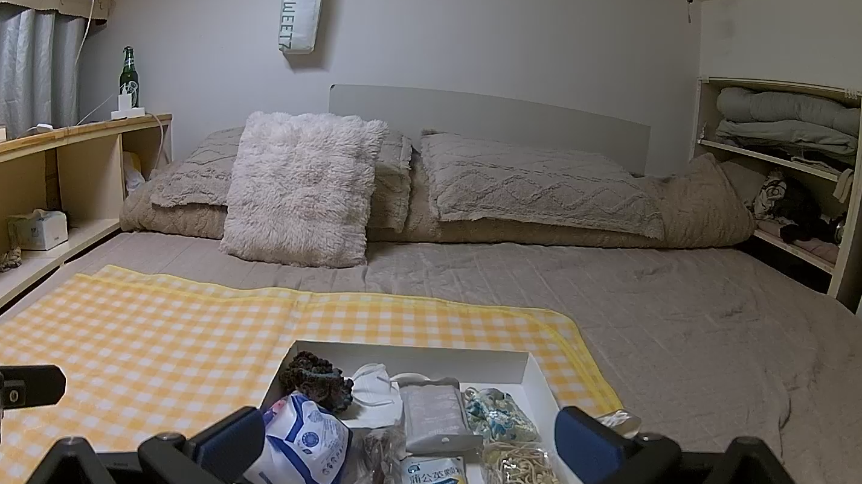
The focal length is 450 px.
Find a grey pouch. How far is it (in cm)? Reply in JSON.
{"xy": [435, 420], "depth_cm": 47.5}
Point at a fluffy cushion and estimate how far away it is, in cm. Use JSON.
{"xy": [301, 189], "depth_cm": 95.2}
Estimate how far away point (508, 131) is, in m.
1.419
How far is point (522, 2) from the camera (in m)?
1.229
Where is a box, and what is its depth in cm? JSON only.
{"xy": [512, 371], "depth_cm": 58.9}
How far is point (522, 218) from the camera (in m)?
1.142
